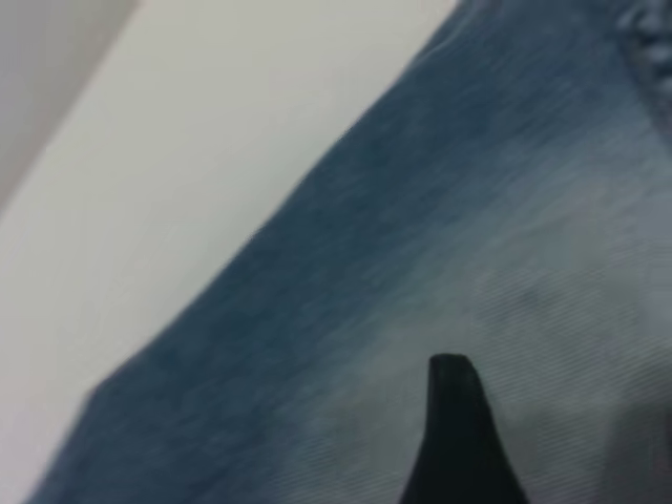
1. Depth of the point at 477,435 from the viewer in cm? Just the number.
9.6
2. Looking at this photo, what's the depth of the point at 71,370 in cm? Just the number.
22.1
3. how far apart the point at 76,84 and the point at 306,128
Use cm. Just the number.
11.9
4. camera to the point at 183,77 distance pls
Use cm. Just the number.
25.2
5. Which has the larger distance to the camera, the point at 132,32 or the point at 306,128?
point at 132,32
6. Report the depth value at the point at 76,84. Use cm. Just the number.
27.6
